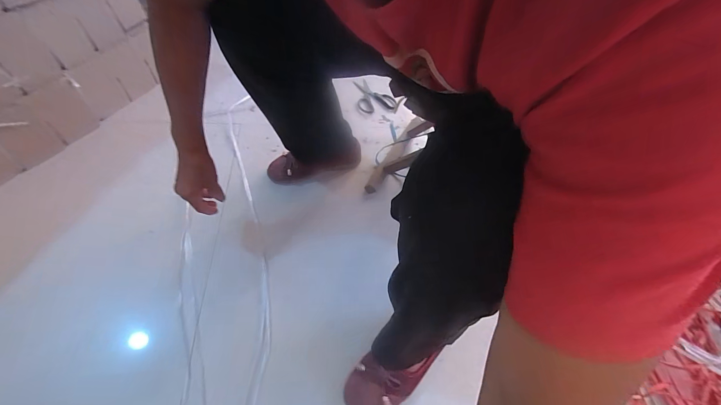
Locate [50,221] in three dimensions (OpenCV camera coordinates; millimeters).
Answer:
(-712, 43, 703)

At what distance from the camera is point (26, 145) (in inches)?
26.51

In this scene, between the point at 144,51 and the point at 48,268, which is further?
the point at 144,51

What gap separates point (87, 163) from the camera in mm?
761

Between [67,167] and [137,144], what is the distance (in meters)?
0.157

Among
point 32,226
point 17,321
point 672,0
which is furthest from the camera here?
point 32,226

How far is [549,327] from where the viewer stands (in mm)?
159

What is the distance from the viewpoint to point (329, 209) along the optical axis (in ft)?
2.383

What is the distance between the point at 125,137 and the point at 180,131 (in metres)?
0.508

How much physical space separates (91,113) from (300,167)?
1.846 feet

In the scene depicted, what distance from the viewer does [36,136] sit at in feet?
2.233

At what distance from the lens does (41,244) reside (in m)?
0.687

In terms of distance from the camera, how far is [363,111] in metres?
0.934

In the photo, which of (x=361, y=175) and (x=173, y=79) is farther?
(x=361, y=175)

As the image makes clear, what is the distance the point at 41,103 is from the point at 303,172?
1.926 feet

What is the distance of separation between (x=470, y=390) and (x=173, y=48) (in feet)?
2.286

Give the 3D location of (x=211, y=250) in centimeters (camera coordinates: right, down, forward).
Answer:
(-30.3, 9.9, 62.4)

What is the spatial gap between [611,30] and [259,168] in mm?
738

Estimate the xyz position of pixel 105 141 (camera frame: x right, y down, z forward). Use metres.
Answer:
(-0.667, -0.160, 0.799)

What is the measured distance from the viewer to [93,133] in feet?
2.581

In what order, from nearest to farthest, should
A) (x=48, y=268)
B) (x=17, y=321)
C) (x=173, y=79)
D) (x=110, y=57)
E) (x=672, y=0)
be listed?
1. (x=672, y=0)
2. (x=173, y=79)
3. (x=17, y=321)
4. (x=48, y=268)
5. (x=110, y=57)

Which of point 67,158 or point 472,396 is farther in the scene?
point 67,158

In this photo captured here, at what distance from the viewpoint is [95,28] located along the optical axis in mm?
745
